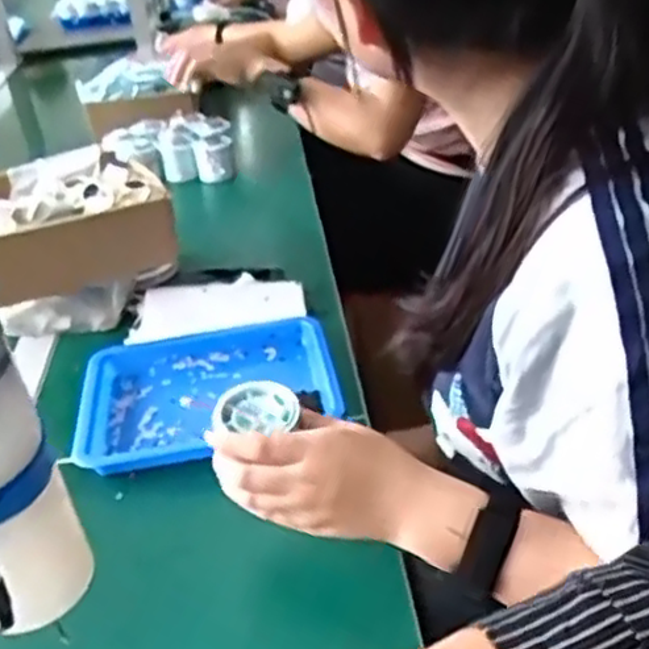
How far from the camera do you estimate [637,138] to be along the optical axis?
1.482ft

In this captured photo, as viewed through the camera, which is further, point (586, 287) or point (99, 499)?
point (99, 499)

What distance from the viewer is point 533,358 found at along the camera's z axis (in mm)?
455

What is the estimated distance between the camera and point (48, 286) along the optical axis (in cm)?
84.3

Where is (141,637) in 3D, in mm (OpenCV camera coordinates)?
(-116, 199, 528)

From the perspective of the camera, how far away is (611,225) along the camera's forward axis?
0.424 meters

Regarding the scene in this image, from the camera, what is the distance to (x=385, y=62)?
525 millimetres

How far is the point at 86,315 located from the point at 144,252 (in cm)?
9.5

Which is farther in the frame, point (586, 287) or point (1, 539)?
point (586, 287)

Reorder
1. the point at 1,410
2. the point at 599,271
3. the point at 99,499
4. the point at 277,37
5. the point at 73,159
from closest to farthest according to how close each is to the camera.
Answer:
the point at 1,410 < the point at 599,271 < the point at 99,499 < the point at 73,159 < the point at 277,37

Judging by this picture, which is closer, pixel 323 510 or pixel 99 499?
pixel 323 510

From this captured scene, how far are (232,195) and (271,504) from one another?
2.826 feet

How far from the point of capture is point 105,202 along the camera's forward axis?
2.729 ft

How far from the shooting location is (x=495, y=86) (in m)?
0.507

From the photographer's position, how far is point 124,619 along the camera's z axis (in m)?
0.539

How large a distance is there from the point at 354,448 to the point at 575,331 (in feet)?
0.506

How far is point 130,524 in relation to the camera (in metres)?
0.620

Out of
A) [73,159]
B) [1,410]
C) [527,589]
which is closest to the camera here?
[1,410]

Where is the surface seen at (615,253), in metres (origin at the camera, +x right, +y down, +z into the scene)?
(0.151, -0.037, 0.422)

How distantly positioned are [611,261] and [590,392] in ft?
0.238

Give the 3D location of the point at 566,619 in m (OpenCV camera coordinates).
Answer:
(0.091, 0.111, 0.310)

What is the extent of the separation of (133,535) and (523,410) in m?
0.308
